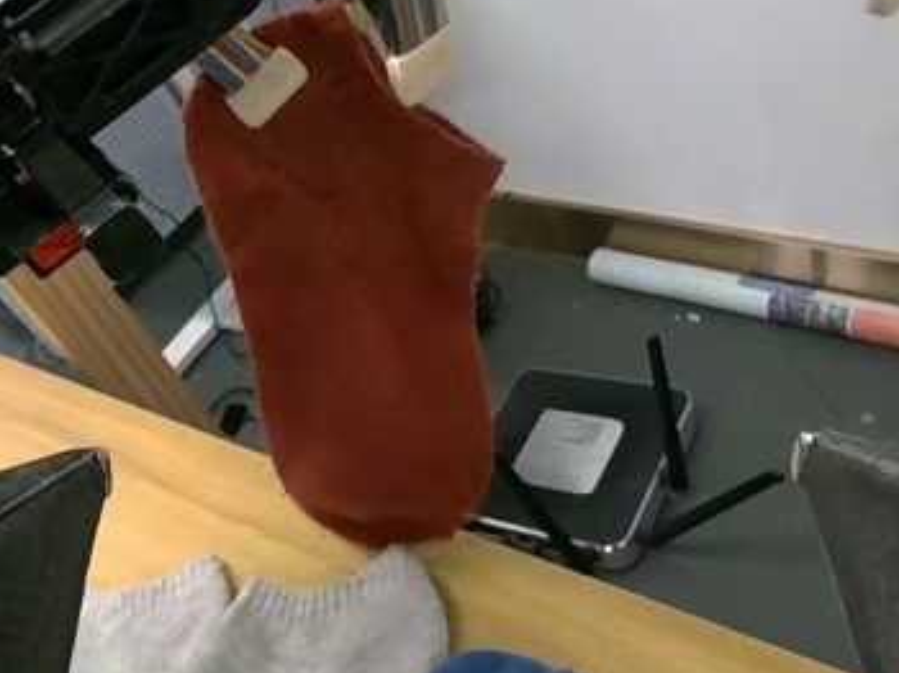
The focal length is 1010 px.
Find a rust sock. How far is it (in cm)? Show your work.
Pixel: (342, 204)
Edges: (243, 308), (478, 243)
Size in the image = √((478 − 243)² + (308 − 243)²) = 244 px
Actual size ≈ 7.6 cm
Depth = focal length × actual size ÷ size in the image = 1010 × 7.6 ÷ 244 = 31.5 cm
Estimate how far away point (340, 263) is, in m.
0.308
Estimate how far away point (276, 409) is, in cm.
34.7
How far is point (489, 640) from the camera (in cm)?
34.1
